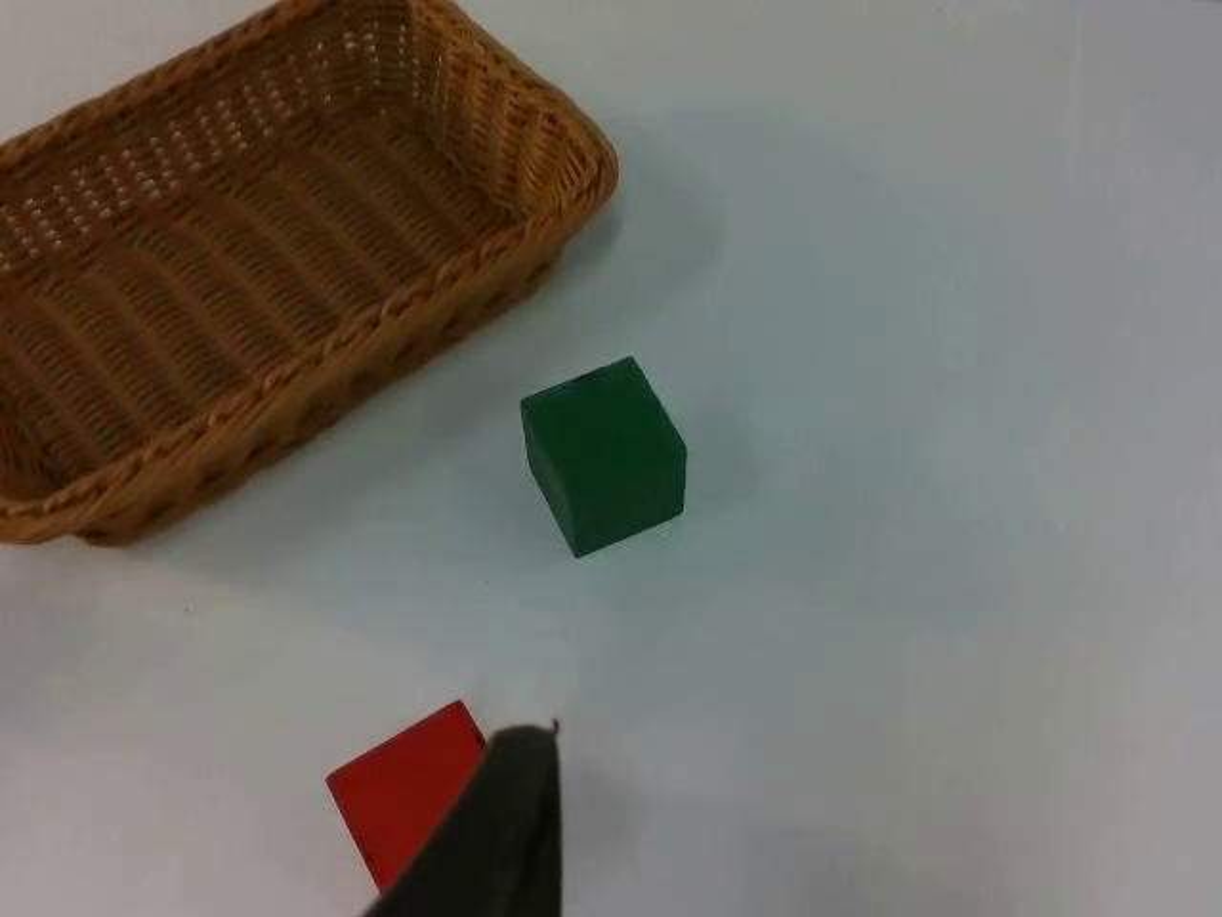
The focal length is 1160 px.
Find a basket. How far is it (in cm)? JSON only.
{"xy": [270, 249], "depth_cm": 53.3}
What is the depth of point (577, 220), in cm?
47.3
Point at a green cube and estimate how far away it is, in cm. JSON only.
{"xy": [606, 455], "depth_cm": 42.5}
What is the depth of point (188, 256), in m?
0.532
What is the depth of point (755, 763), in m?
0.414
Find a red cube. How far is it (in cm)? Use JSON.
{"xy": [405, 788], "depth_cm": 36.7}
